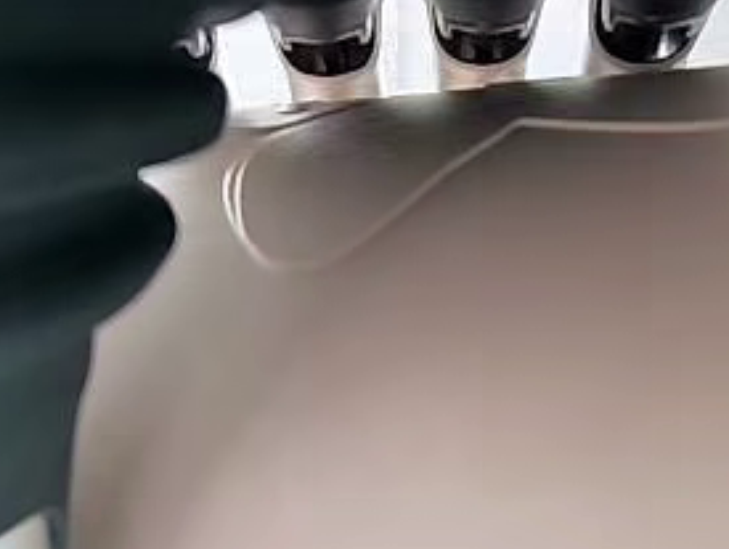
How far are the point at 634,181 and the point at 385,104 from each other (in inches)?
1.36

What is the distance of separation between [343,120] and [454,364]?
3.9 cm

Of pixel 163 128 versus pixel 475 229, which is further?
pixel 475 229

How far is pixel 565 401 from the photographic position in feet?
0.268

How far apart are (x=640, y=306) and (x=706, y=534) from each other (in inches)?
0.93

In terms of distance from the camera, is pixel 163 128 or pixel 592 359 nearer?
pixel 163 128

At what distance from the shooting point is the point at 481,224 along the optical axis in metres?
0.091

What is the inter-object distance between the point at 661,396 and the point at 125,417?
0.056m

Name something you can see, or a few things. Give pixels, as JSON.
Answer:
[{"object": "cup", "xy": [563, 449]}]

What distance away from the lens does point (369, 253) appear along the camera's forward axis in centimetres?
9.2

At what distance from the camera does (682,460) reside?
0.079 meters

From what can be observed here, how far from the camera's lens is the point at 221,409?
0.285ft

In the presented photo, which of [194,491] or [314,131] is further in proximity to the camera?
[314,131]

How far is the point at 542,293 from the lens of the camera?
0.086m

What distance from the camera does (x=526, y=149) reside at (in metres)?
0.098

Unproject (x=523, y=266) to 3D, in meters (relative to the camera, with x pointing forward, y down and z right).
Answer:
(0.088, -0.001, 0.017)

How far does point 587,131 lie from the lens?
0.099 meters

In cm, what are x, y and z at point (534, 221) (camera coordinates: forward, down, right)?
(9.1, -0.6, 1.9)
